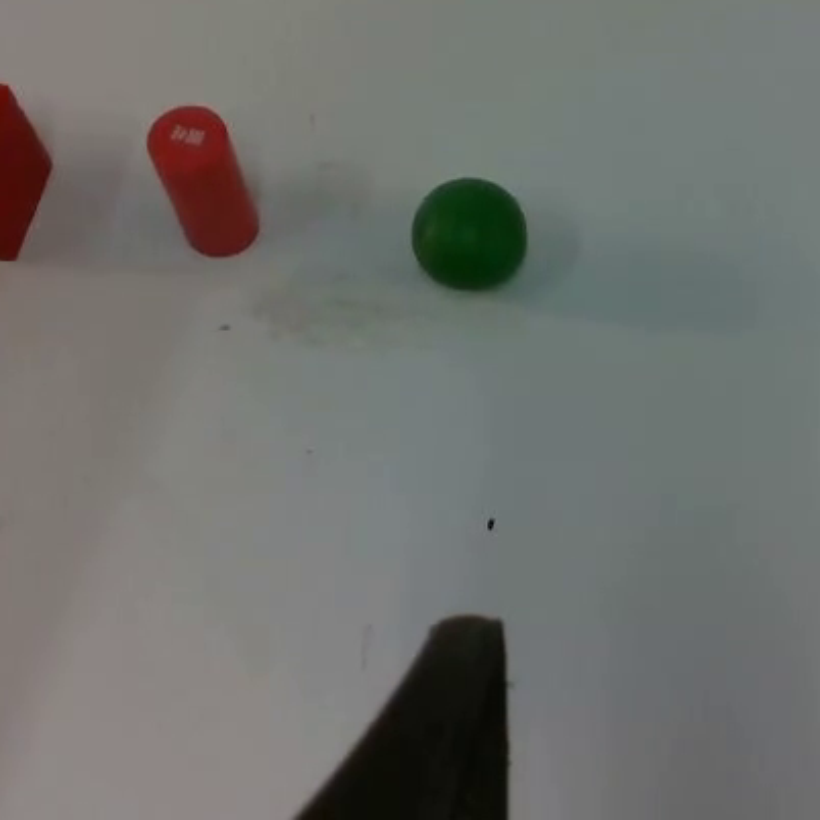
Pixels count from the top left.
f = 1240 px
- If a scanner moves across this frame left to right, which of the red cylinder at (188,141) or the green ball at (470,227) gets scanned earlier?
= the red cylinder
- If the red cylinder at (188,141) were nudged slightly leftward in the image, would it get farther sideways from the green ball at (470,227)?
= yes
